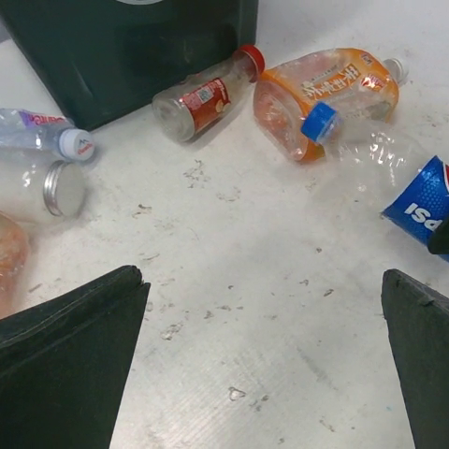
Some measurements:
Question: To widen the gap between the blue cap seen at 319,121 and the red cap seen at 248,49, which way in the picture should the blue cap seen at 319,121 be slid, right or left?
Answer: right

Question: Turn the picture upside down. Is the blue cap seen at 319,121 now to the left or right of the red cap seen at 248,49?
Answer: left

